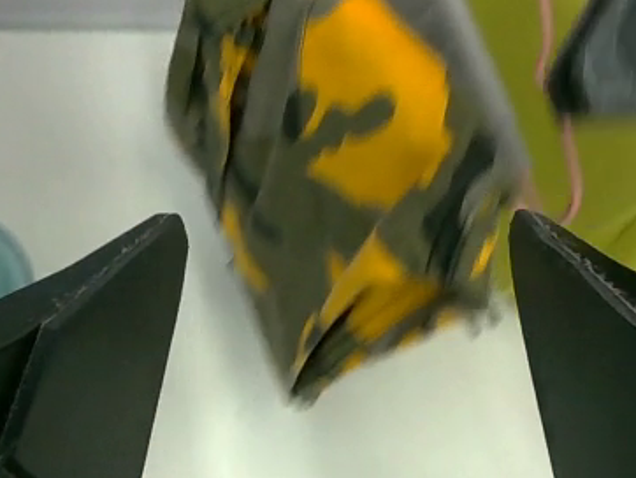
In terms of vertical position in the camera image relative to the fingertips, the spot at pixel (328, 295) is further down.
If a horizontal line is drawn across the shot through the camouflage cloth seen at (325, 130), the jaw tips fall below it.
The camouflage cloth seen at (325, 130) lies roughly 0.164 meters from the fingertips.
